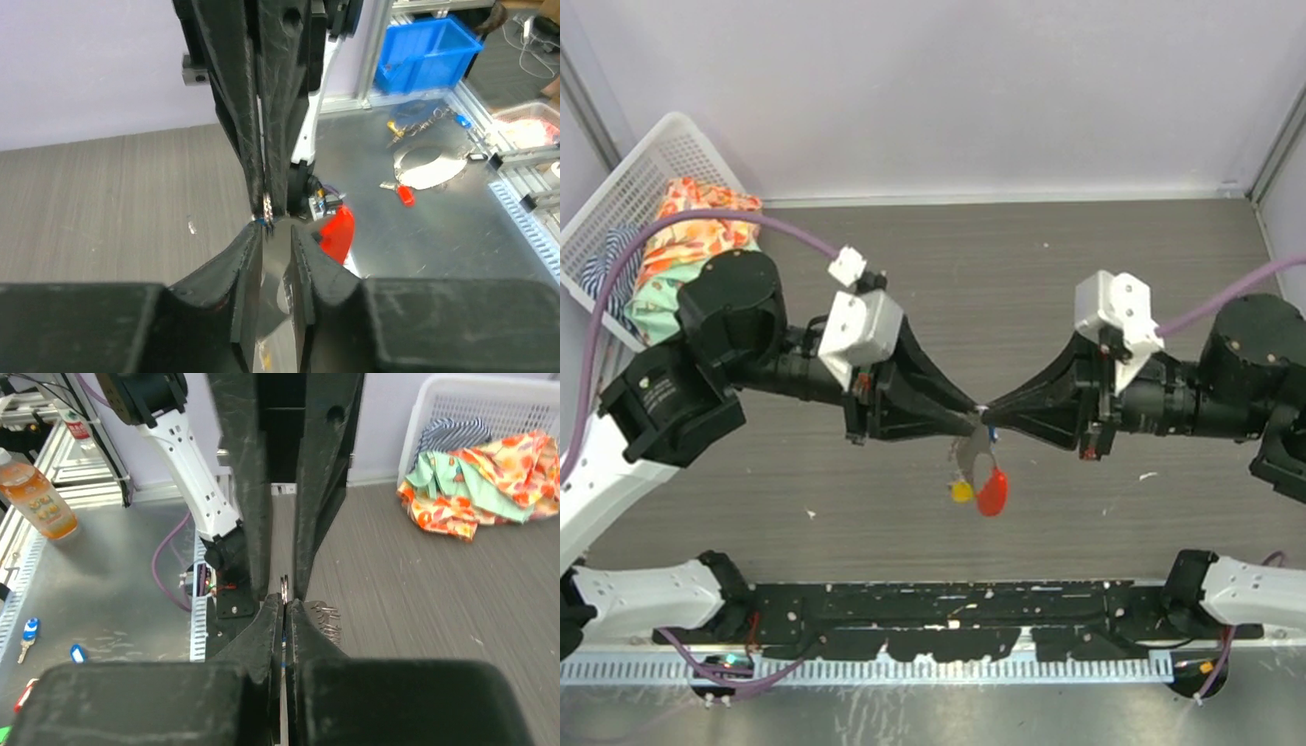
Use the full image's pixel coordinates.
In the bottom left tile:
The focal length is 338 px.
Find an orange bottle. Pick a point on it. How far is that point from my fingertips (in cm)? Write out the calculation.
Where the fingertips would meet: pixel (285, 604), depth ≈ 14.9 cm
Orange bottle: pixel (32, 493), depth ≈ 65.0 cm
Forward = object depth - fingertip depth = 65.0 - 14.9 = 50.1 cm
Right of the fingertips ≈ -50.5 cm
Down from the fingertips ≈ -15.5 cm
Total distance = √(forward² + right² + down²) = √(50.1² + (-50.5)² + (-15.5)²) = 72.8 cm
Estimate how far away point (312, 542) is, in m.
0.148
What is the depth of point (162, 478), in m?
0.832
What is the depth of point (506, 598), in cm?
63.3
